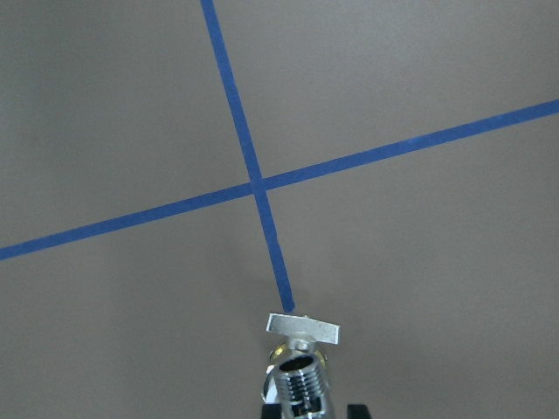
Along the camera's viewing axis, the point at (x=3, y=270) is 34.6 centimetres out.
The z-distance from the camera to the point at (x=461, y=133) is 31.0 centimetres.
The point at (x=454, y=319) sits 30.8 centimetres from the camera.
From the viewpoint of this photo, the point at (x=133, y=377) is 33.3 centimetres away.
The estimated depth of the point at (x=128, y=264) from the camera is 33.5 centimetres.
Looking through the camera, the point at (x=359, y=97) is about 31.9 centimetres away.
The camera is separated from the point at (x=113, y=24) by 34.1 centimetres.
